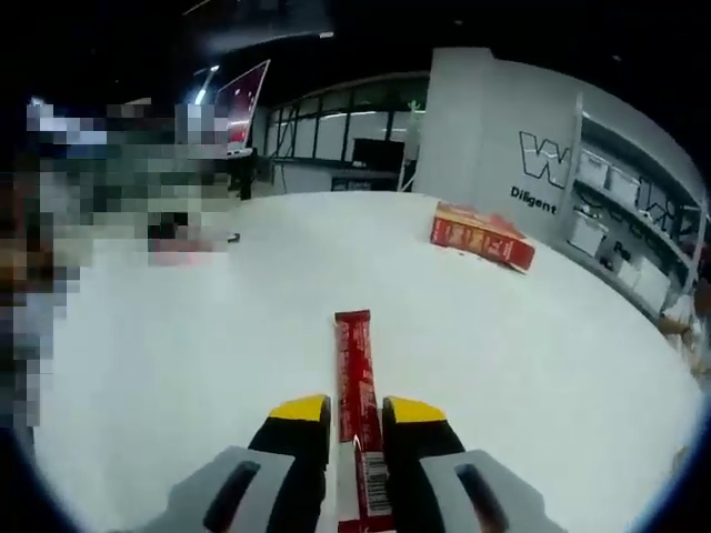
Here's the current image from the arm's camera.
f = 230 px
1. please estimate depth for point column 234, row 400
4.4in or so.
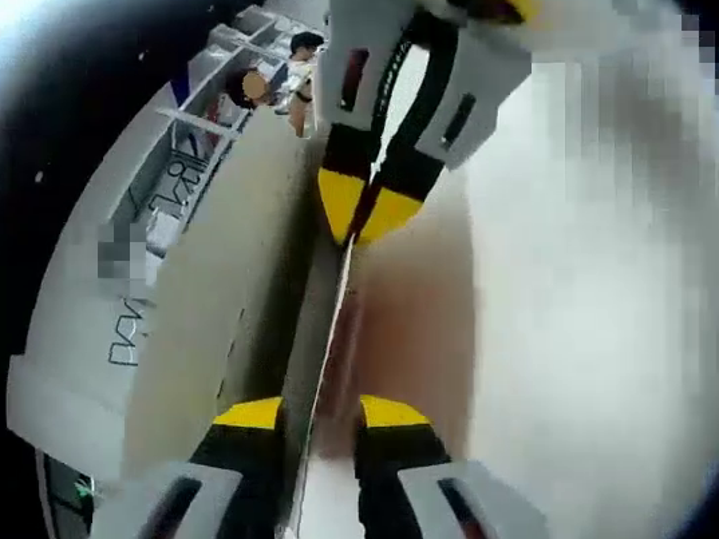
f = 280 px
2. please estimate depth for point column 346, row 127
4.1in or so.
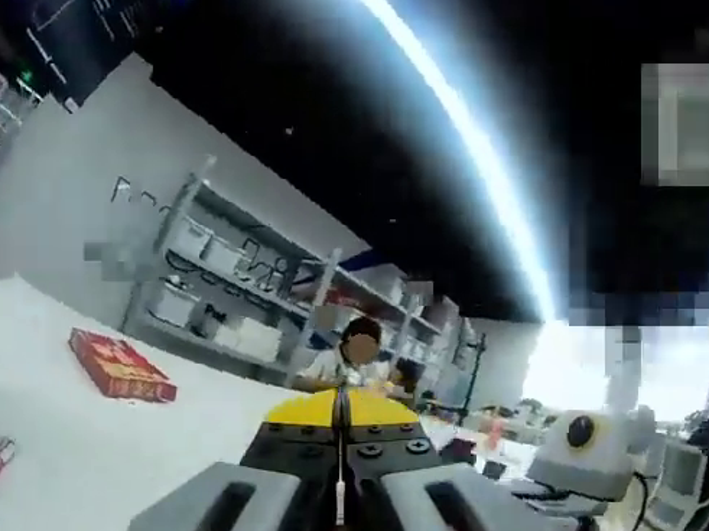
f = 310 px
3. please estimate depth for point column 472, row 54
52.8in or so.
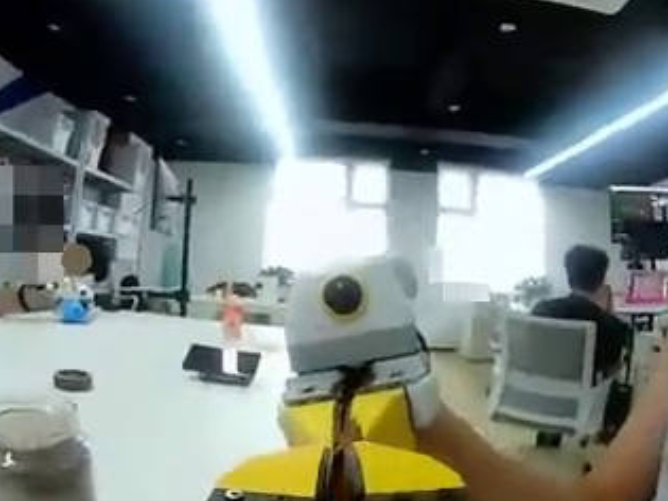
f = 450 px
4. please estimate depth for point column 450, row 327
198.8in or so.
